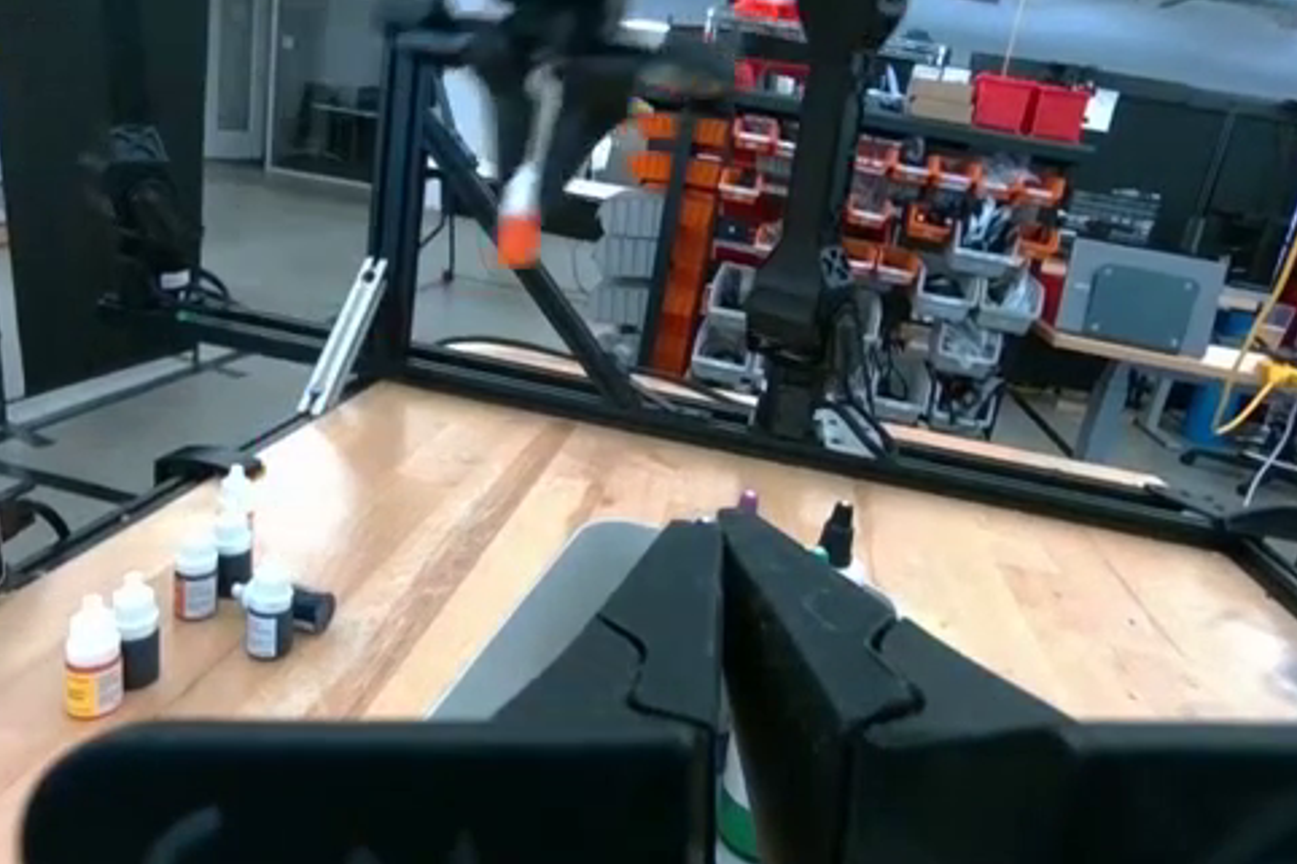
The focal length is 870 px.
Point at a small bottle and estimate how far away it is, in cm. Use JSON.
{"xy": [133, 598], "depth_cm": 34.5}
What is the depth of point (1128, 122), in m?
3.597
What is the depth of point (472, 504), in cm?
56.7
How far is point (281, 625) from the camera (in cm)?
38.4
